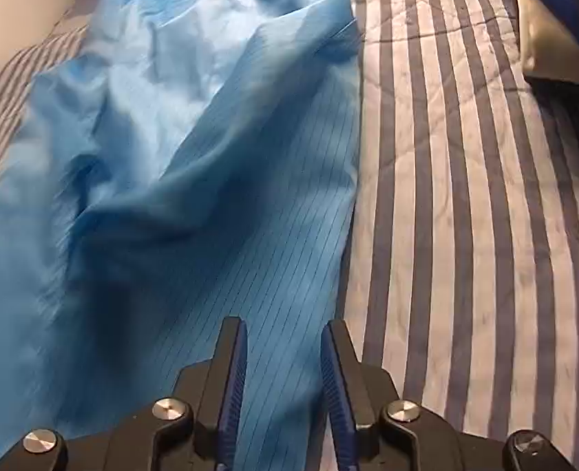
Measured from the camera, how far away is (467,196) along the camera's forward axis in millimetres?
260

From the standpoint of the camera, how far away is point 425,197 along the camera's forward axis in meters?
0.267

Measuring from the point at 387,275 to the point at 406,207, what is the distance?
47 millimetres

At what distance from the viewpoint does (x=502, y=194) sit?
253 mm

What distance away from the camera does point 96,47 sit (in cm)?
41.2

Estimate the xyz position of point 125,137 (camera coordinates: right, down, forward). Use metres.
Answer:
(-0.137, -0.081, 0.332)

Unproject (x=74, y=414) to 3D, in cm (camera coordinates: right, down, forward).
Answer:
(-14.4, 12.3, 24.4)

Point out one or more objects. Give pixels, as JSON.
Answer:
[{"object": "garment", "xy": [164, 182]}]

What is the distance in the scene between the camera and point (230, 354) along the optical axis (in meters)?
0.106

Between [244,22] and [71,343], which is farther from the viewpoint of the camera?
[244,22]

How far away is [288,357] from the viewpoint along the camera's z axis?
225 millimetres

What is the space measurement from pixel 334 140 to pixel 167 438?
242 millimetres

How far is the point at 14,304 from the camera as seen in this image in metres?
0.289

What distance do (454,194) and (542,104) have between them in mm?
114

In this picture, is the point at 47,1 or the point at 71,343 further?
the point at 47,1

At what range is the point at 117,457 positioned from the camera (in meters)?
0.066

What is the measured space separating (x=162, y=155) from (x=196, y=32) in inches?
5.92

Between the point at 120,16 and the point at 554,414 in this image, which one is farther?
the point at 120,16
